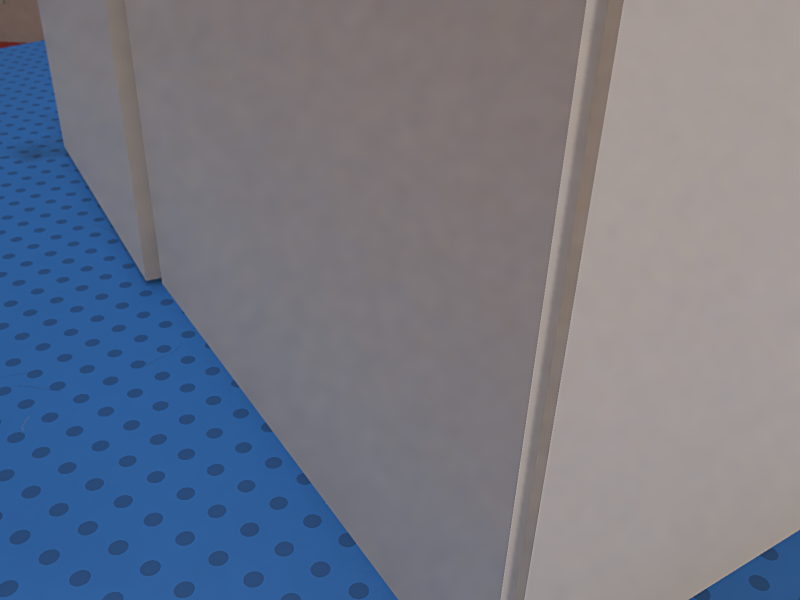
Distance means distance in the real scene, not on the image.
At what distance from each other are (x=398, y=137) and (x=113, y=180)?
13.01 inches

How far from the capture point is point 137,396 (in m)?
0.374

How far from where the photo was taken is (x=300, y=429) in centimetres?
32.3

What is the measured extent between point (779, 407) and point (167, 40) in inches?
11.10

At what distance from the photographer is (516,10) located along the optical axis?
155mm

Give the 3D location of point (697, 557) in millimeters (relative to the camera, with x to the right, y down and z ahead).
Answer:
(101, 88, 270)

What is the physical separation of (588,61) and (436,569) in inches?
6.46

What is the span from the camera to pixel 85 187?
587 mm

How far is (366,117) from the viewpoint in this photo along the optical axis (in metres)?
0.215

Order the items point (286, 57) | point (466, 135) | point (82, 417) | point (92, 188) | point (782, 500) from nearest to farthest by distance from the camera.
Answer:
1. point (466, 135)
2. point (286, 57)
3. point (782, 500)
4. point (82, 417)
5. point (92, 188)

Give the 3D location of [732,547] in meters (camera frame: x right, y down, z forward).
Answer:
(0.119, 0.088, 0.284)

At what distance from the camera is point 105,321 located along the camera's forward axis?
42.9cm

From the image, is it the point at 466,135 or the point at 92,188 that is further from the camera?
the point at 92,188

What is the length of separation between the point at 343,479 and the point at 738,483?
13.7cm

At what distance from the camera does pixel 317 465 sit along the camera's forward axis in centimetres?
31.6

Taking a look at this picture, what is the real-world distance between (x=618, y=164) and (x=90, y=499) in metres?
0.252

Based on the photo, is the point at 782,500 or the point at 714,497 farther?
the point at 782,500

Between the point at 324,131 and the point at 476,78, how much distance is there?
0.078 metres

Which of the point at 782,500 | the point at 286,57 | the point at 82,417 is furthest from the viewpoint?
the point at 82,417

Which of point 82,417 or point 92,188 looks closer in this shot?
point 82,417

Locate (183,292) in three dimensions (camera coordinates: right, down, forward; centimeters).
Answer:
(-11.7, -0.4, 43.0)

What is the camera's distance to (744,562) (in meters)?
0.297

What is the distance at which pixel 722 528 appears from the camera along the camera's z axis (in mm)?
271
